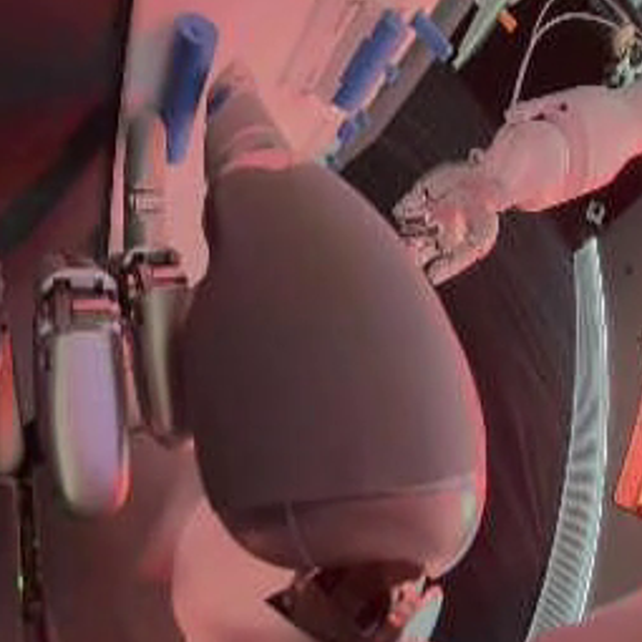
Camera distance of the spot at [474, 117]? 76.8 inches
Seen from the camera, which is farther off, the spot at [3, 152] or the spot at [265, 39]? the spot at [265, 39]
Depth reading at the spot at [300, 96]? 8.4 inches
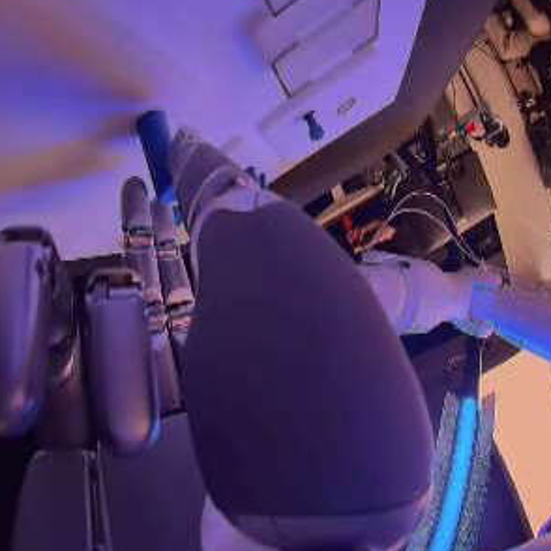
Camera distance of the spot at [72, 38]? 2.2 inches
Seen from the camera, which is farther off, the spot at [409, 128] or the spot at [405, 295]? the spot at [409, 128]
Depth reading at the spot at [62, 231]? 6.2 inches
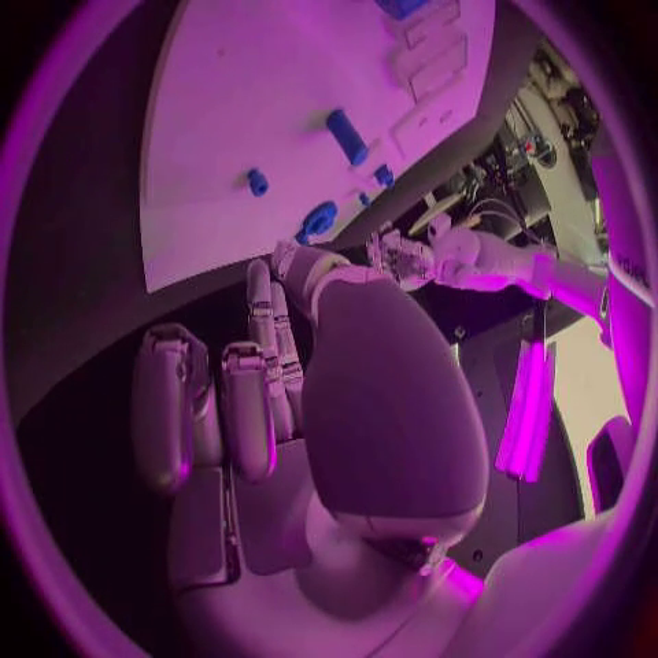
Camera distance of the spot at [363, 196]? 10.5 inches
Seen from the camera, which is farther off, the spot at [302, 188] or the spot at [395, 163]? the spot at [395, 163]
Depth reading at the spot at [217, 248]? 7.2 inches
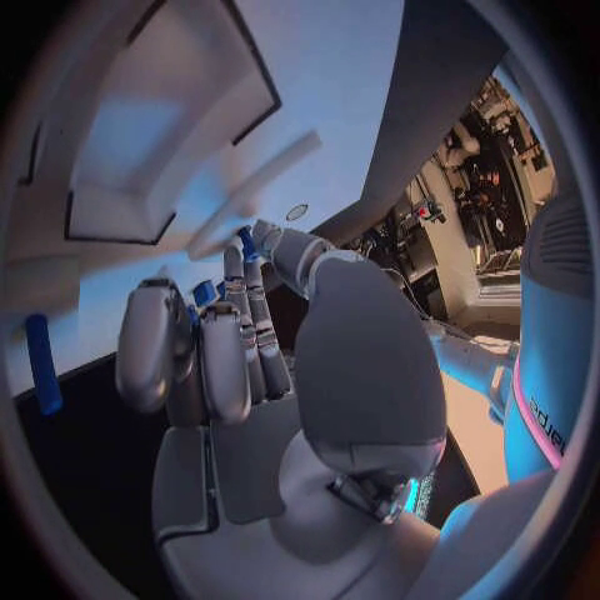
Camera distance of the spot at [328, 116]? 2.7 inches
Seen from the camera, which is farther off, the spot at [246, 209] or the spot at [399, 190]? the spot at [399, 190]
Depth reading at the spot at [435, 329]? 14.9 inches
